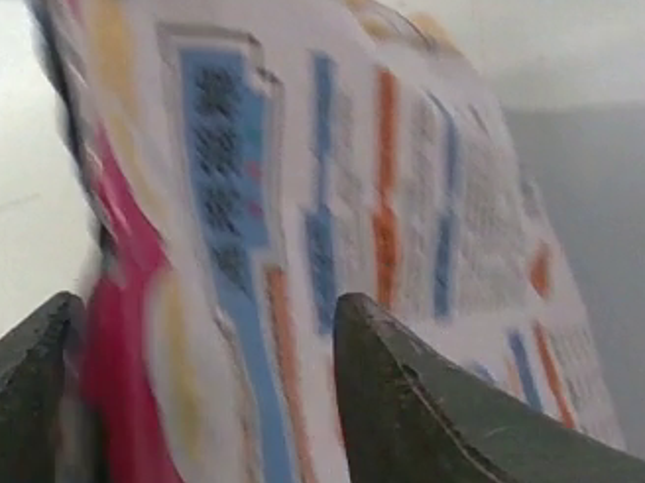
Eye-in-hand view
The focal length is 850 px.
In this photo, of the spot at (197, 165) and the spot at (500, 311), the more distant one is the spot at (500, 311).
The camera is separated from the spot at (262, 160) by seven inches.
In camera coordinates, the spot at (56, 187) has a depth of eighteen inches.
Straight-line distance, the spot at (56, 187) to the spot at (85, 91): thirteen inches.
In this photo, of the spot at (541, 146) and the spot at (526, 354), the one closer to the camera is the spot at (526, 354).
